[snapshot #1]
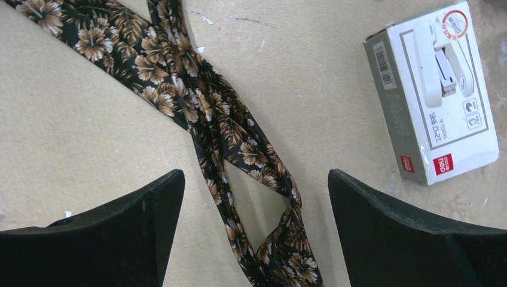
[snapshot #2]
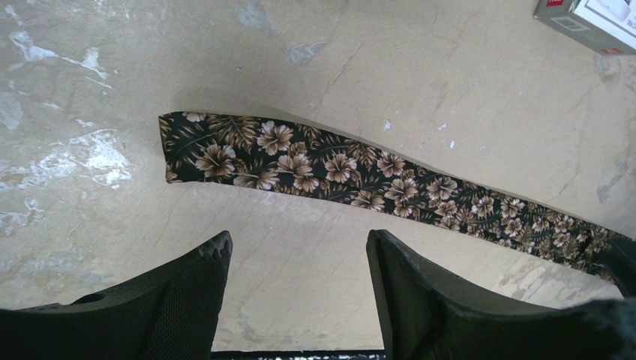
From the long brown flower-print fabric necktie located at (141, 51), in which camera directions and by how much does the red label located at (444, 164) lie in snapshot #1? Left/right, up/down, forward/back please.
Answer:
Right 8.2 in, down 3.2 in and back 0.5 in
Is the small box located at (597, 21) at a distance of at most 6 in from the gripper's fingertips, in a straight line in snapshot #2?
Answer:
No
